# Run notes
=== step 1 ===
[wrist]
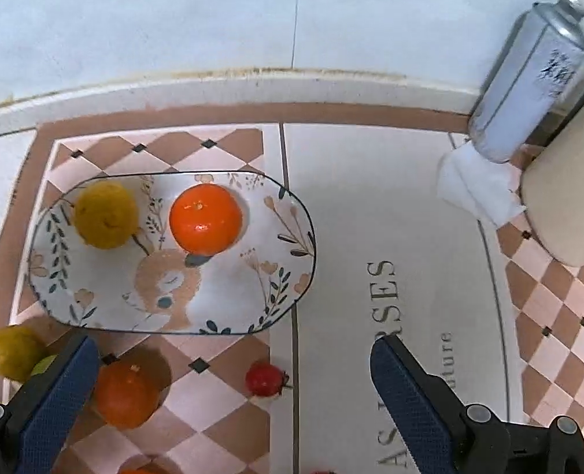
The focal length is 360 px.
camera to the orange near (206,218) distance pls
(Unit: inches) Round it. Roughly 12 in from the viewpoint.
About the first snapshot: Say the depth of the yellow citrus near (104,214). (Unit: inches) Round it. The yellow citrus near (104,214) sits about 11 in away.
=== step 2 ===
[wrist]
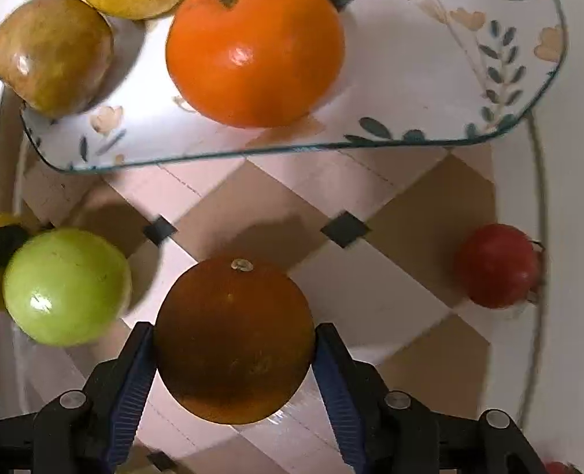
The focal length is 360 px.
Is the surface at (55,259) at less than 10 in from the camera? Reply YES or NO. YES.
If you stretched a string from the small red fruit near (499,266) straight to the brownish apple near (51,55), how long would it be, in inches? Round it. 8 in
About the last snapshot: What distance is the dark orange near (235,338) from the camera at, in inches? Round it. Roughly 4 in from the viewpoint.
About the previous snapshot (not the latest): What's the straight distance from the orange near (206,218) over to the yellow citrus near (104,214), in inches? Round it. 4 in or so.
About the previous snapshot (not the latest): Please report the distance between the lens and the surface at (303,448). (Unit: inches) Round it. Close to 11 in.
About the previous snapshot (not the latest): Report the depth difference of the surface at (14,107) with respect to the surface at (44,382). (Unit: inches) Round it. Approximately 11 in.
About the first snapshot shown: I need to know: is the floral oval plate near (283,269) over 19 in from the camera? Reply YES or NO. NO.
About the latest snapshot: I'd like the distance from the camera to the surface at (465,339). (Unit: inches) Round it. About 5 in from the camera.
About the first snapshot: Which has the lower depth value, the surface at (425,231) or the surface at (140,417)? The surface at (140,417) sits closer.
